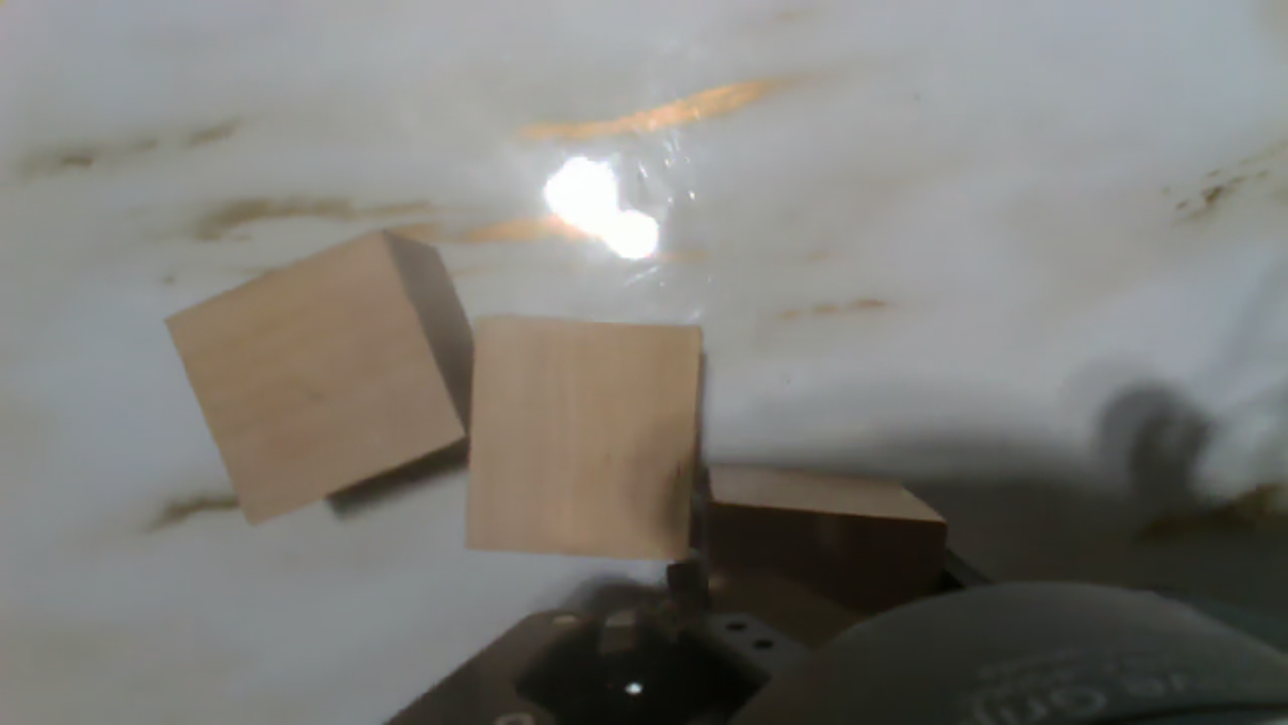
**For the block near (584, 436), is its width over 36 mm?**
Yes.

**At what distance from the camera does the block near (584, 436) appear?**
19.2 cm.

